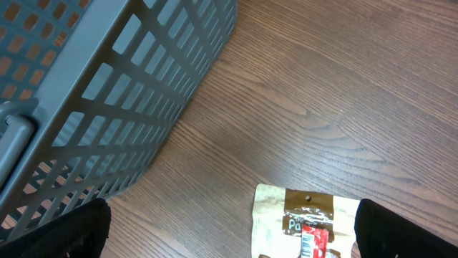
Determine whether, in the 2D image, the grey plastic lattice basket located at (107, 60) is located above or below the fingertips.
above
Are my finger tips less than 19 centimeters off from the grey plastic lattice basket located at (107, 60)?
yes
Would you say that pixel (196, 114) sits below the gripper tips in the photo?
no
